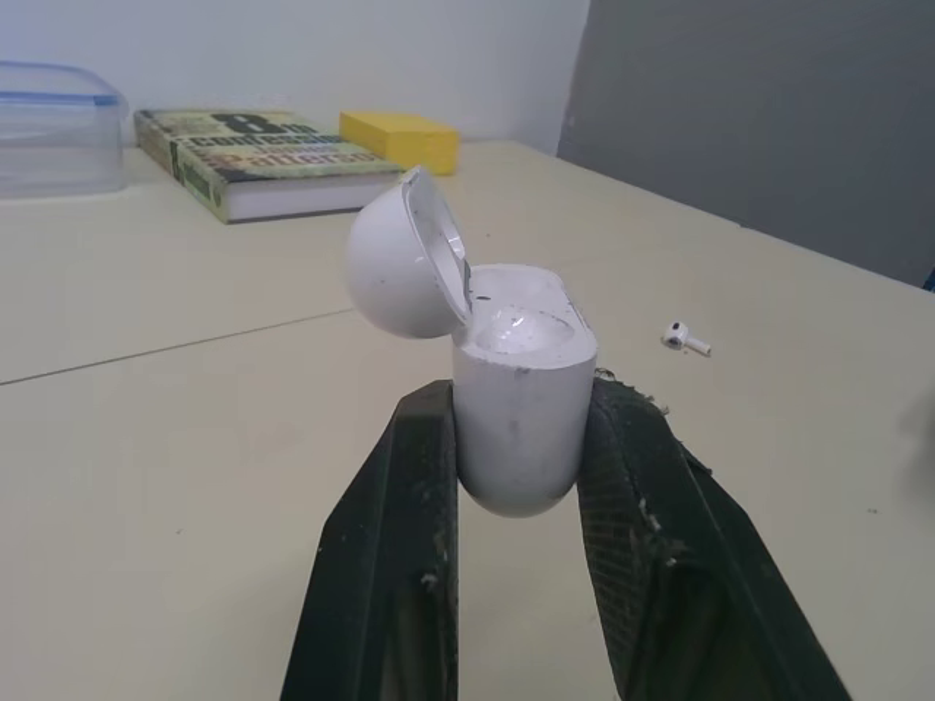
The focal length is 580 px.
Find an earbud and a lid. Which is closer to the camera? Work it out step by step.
Earbud: at (677, 336), depth ≈ 36.1 cm
Lid: at (406, 266), depth ≈ 7.3 cm
Comparison: 7.3 < 36.1
Closer: lid
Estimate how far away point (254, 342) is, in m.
0.292
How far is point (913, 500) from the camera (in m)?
0.261
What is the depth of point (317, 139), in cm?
55.4
